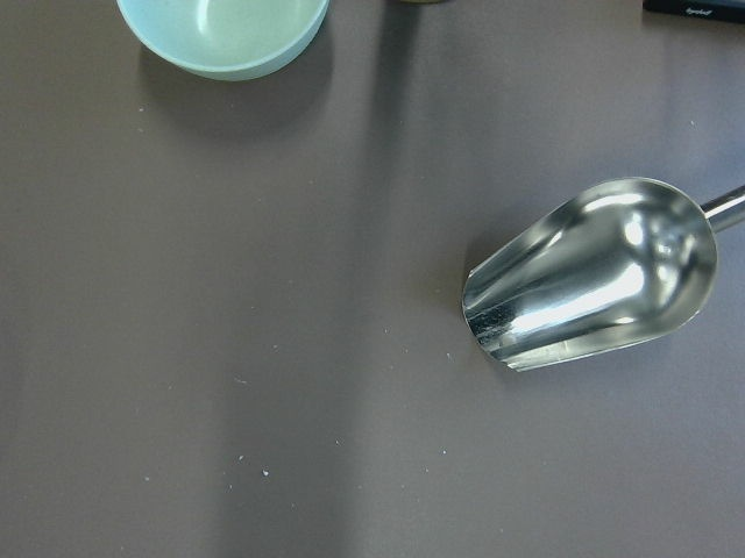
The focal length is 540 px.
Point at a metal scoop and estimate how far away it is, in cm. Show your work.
Pixel: (614, 270)
Edges: (589, 190), (627, 345)
Size in pixels = sqrt((627 - 589)^2 + (345 - 190)^2) = 160 px
Real size: about 9.8 cm
Depth = focal length * real size / size in pixels = 540 * 9.8 / 160 = 33.1 cm
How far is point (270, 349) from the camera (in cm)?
35.9
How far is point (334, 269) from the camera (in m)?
0.361
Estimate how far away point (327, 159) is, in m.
0.366
